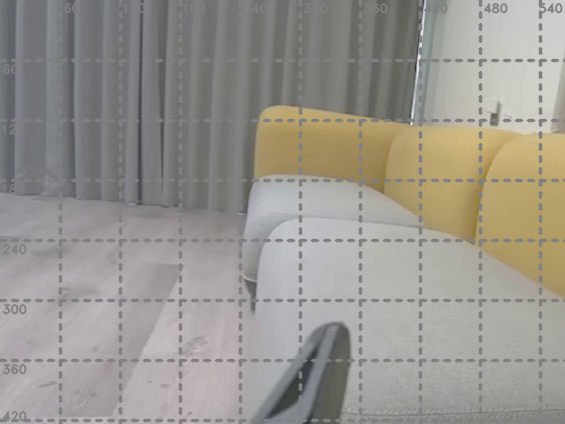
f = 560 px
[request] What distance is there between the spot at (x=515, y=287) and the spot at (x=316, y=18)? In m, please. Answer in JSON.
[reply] {"answer_m": 2.86}
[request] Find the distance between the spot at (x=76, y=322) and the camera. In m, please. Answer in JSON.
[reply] {"answer_m": 1.66}
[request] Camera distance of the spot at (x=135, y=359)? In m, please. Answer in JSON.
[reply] {"answer_m": 1.43}
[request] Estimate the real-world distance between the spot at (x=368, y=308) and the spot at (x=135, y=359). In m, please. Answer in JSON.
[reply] {"answer_m": 0.83}
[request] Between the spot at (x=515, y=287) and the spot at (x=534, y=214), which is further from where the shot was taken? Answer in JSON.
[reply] {"answer": "spot at (x=534, y=214)"}
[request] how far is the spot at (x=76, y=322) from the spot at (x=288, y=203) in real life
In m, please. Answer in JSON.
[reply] {"answer_m": 0.68}
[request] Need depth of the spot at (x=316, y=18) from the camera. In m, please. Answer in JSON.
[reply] {"answer_m": 3.52}
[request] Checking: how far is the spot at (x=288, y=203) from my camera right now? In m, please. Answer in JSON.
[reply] {"answer_m": 1.89}
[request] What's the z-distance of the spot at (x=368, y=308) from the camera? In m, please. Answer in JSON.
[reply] {"answer_m": 0.77}
